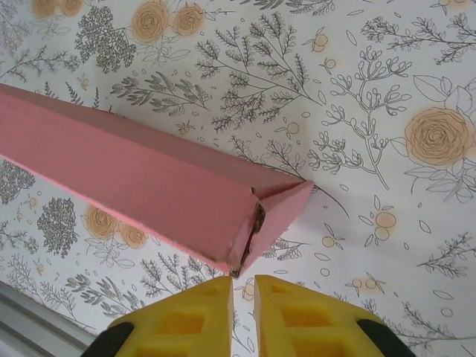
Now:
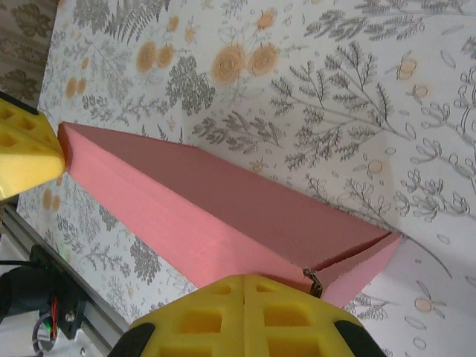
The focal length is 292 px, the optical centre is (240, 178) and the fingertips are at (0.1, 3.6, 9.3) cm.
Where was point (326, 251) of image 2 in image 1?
[263, 182]
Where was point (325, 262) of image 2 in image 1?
[264, 190]
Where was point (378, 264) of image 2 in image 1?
[297, 206]
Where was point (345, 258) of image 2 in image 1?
[277, 193]
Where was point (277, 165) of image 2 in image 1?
[203, 127]
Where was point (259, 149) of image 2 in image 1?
[186, 111]
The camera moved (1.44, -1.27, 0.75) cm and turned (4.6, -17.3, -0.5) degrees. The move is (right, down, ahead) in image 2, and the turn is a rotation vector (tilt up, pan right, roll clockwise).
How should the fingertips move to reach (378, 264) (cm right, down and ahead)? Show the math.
In image 1: (297, 206)
Lens distortion: small
With the camera's turn undone = (297, 206) rotated by (-4.6, 17.3, 0.5) degrees = (399, 236)
Parallax in y = 236 - 264 = -28 px
Pixels from centre = 236 - 178 = 58 px
Depth = (focal length * move down - pixels from centre * move ahead) / parallax = (292 * (-1.27) - 58 * 0.75) / (-28) = (-370.84 - 43.5) / (-28) = -414.34 / (-28) = 14.8 cm
Right of the camera = (x - centre x) * depth / focal length = (378 - 240) * 14.8 / 292 = 7.0 cm
Down from the camera = (y - centre y) * depth / focal length = (264 - 178) * 14.8 / 292 = 4.4 cm
From the fingertips = (right, down, depth) - fingertips = (7.0, 4.4, 14.8) - (0.1, 3.6, 9.3) = (6.9, 0.8, 5.5) cm
Is that point where the fingertips would close? no
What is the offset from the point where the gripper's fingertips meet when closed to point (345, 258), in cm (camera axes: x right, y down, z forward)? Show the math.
In image 1: (277, 193)
Lens distortion: small
With the camera's turn undone = (277, 193) rotated by (-4.6, 17.3, 0.5) degrees = (374, 220)
Parallax in y = 220 - 258 = -38 px
Pixels from centre = 220 - 178 = 42 px
Depth = (focal length * move down - pixels from centre * move ahead) / parallax = (292 * (-1.27) - 42 * 0.75) / (-38) = (-370.84 - 31.5) / (-38) = -402.34 / (-38) = 10.6 cm
Right of the camera = (x - centre x) * depth / focal length = (345 - 240) * 10.6 / 292 = 3.8 cm
Down from the camera = (y - centre y) * depth / focal length = (258 - 178) * 10.6 / 292 = 2.9 cm
From the fingertips = (right, down, depth) - fingertips = (3.8, 2.9, 10.6) - (0.1, 3.6, 9.3) = (3.7, -0.7, 1.3) cm
Is that point where the fingertips would close? maybe
